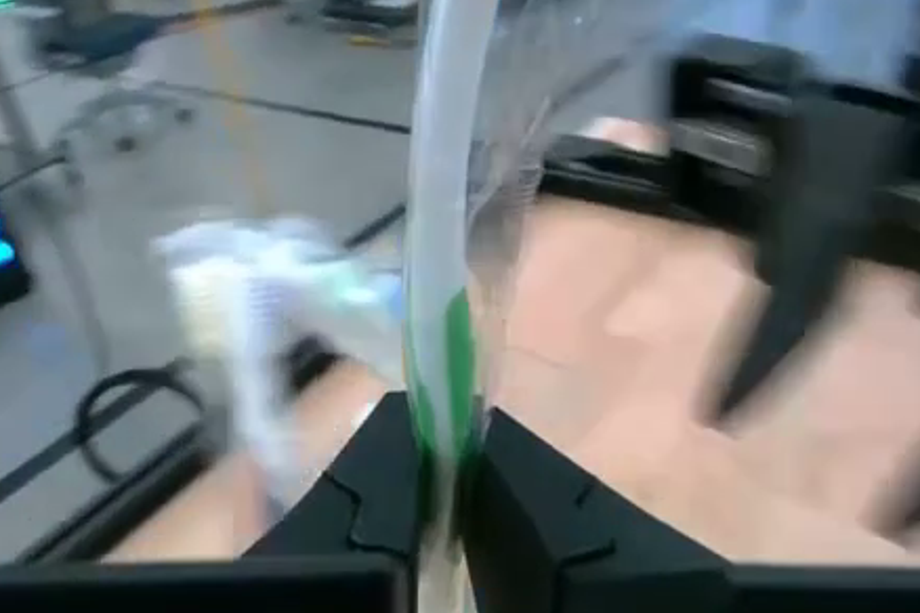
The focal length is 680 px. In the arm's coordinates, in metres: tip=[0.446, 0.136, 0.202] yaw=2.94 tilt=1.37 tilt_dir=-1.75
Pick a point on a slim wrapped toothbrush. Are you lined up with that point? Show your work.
Slim wrapped toothbrush: pixel (435, 315)
Where the gripper would land if lowered straight down: (436, 419)
Offset right in the picture: about 0.001 m
Offset up in the picture: about -0.013 m, ignoring height (the point only appears above the landing spot because of the viewpoint)
Picture right, in the arm's axes = (cos(yaw), sin(yaw)) = (cos(2.94), sin(2.94)) = (-0.980, 0.200)
Picture up, in the arm's axes = (-sin(yaw), cos(yaw)) = (-0.200, -0.980)
Move = offset right * picture right + offset up * picture up = 0.001 * (-0.980, 0.200) + (-0.013) * (-0.200, -0.980) = (0.002, 0.013) m
New position = tip + move = (0.446, 0.136) + (0.002, 0.013) = (0.448, 0.149) m
Length of the move = sqrt(0.002^2 + 0.013^2) = 0.013 m
Lined up (within 0.02 m)? 0.013 < 0.02, so yes
